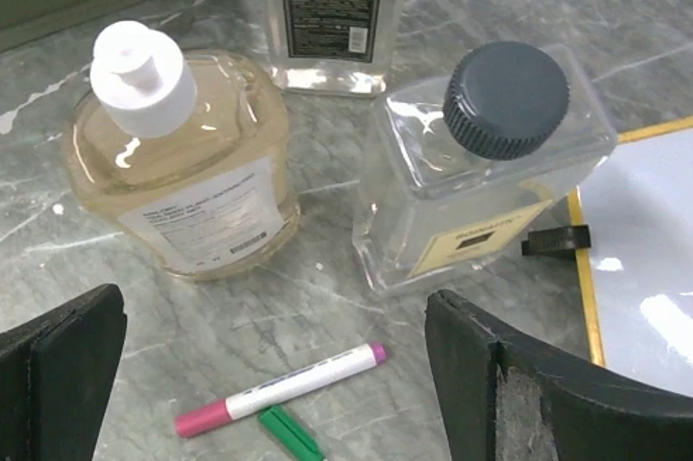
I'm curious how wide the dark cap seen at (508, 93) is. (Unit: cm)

3.4 centimeters.

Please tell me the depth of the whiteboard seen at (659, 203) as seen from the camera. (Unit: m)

0.285 meters.

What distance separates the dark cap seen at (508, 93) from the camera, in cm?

16.5 centimeters.

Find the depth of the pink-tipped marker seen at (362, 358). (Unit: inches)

12.2 inches.

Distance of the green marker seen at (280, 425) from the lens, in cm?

29.9 centimeters.

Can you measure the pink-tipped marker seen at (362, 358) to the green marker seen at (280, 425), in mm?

57 millimeters.

